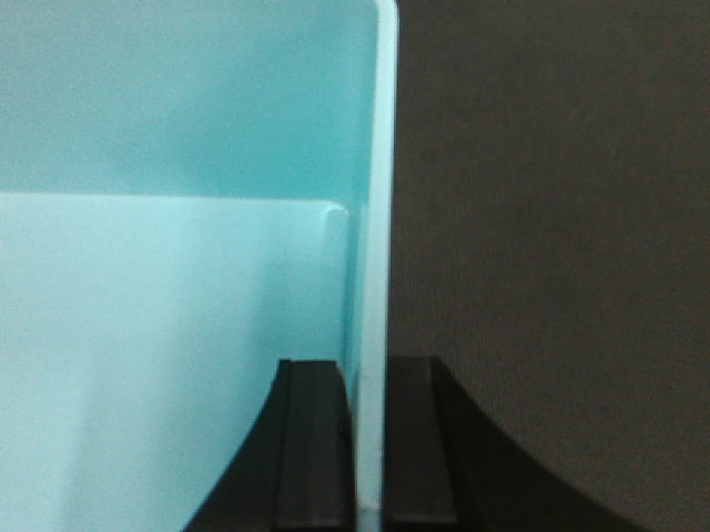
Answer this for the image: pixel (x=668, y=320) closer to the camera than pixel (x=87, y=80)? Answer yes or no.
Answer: no
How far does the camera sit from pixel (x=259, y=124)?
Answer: 20.1cm
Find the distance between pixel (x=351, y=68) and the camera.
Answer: 16.7cm
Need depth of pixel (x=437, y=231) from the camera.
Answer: 43.6cm
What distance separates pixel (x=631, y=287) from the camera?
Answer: 40.4cm
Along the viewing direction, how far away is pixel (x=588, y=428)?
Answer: 35.4cm
